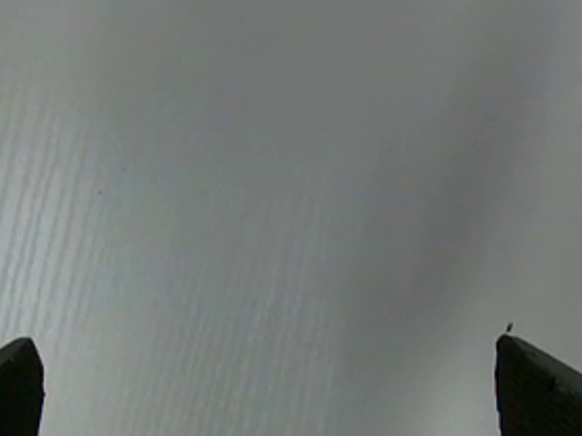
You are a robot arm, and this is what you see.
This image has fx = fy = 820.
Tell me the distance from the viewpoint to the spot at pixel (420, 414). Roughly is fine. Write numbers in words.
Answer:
Twenty-six centimetres
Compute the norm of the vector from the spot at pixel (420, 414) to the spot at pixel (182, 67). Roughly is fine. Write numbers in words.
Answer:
Thirteen centimetres
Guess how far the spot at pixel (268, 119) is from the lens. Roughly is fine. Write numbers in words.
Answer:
Twenty-six centimetres
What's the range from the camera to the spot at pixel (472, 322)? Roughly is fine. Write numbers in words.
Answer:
Twenty-six centimetres
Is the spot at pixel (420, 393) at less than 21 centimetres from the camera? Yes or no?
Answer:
No
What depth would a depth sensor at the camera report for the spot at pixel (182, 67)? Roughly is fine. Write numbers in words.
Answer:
Twenty-six centimetres
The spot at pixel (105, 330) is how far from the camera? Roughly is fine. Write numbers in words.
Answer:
Twenty-seven centimetres
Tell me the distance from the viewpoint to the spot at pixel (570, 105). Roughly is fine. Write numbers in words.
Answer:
Twenty-five centimetres
